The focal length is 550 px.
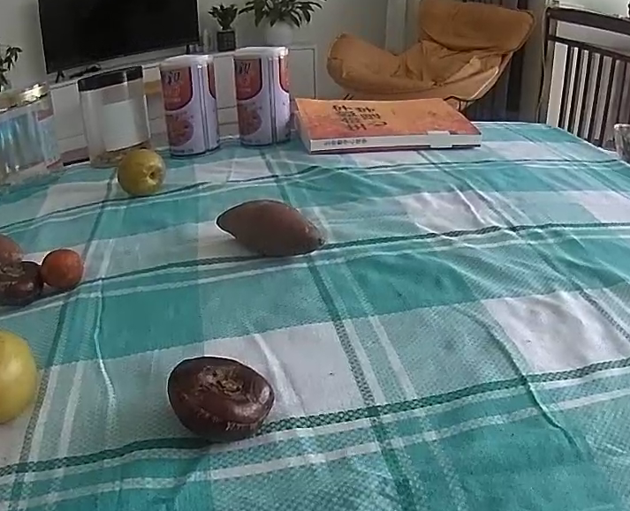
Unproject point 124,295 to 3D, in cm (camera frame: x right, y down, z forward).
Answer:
(-13.1, 2.3, 35.9)

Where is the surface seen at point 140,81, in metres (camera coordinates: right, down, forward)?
(-0.214, -0.223, 0.630)

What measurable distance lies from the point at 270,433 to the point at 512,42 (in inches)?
89.35

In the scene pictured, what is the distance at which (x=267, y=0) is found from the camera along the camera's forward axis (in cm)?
269.8

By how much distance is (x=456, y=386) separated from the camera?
262 millimetres

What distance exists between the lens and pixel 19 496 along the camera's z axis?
20.6 cm

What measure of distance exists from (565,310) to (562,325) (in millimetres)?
19

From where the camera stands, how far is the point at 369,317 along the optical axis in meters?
0.320

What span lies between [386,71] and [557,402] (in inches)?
80.71

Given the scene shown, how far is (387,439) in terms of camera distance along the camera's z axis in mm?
233

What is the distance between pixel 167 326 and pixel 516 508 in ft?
0.740

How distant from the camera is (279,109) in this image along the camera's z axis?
0.641m

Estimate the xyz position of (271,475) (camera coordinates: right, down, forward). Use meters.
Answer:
(-0.020, 0.093, 0.218)

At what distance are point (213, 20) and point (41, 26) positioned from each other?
94.8 cm

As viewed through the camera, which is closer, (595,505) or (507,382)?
(595,505)

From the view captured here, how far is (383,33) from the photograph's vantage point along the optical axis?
291.0 centimetres

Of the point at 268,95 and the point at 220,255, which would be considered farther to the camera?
the point at 268,95

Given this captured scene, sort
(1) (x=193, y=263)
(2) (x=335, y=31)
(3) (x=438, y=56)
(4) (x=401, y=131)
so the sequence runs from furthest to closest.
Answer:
(2) (x=335, y=31), (3) (x=438, y=56), (4) (x=401, y=131), (1) (x=193, y=263)

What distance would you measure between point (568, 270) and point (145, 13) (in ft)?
9.399

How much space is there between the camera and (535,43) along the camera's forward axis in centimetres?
224.6

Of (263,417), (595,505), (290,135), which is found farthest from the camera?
(290,135)

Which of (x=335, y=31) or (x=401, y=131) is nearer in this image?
(x=401, y=131)

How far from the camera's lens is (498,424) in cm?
23.5
